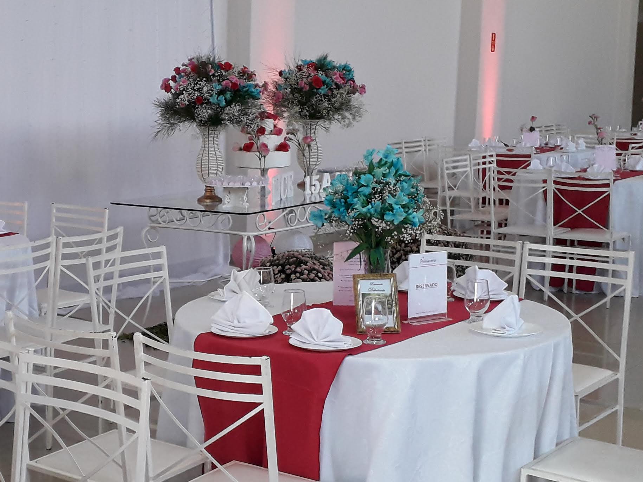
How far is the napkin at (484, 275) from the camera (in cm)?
379.8
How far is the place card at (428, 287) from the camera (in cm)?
355.8
